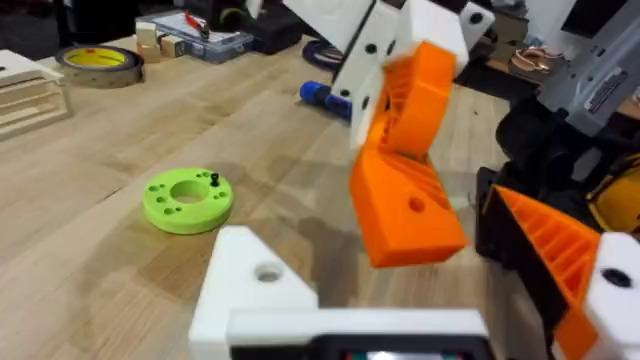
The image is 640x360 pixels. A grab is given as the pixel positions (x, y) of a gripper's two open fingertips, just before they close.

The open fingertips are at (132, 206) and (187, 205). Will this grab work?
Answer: Yes

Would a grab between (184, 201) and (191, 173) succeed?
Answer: Yes

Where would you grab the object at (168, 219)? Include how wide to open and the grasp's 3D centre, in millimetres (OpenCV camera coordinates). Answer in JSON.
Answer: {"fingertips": [[183, 201], [215, 241]], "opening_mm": 66, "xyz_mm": [-120, 37, 367]}

